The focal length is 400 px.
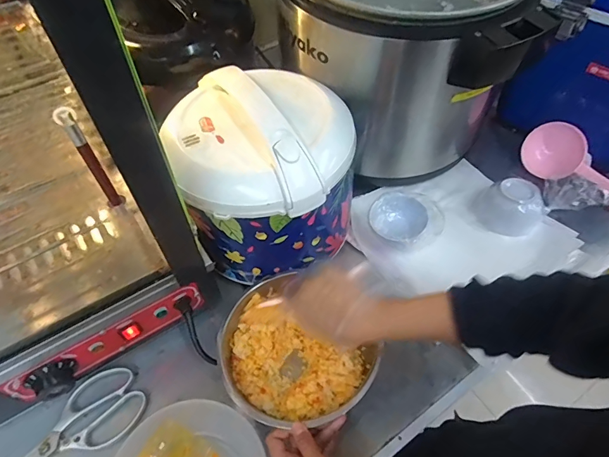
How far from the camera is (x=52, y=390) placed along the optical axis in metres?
0.473

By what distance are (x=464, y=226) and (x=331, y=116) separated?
300 mm

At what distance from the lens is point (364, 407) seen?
19.89 inches

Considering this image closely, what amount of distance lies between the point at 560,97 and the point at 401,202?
35.4 centimetres

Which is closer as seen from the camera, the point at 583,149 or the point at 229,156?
the point at 229,156

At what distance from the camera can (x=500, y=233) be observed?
2.137 feet

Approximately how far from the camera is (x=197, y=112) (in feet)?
1.698

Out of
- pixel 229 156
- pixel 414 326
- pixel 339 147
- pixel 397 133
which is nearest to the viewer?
pixel 414 326

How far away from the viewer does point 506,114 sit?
80.4 cm

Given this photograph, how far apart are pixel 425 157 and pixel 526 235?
21.1cm

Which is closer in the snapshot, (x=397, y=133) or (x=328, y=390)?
(x=328, y=390)

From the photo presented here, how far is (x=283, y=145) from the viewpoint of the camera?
443 millimetres

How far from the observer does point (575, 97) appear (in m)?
0.689

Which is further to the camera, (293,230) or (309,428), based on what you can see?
(293,230)

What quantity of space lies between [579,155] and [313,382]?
615mm

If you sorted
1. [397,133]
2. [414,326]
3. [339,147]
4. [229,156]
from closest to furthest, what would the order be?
1. [414,326]
2. [229,156]
3. [339,147]
4. [397,133]

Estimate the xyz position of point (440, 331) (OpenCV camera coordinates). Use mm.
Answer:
(134, 102, 398)

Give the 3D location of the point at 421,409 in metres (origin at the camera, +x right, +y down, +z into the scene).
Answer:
(0.146, 0.227, 0.505)

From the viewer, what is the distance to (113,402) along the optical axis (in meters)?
0.520

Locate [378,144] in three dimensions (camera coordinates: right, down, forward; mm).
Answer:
(124, -141, 675)

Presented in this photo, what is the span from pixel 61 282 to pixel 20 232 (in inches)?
3.14

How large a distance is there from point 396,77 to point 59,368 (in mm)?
583

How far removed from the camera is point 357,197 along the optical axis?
724 millimetres
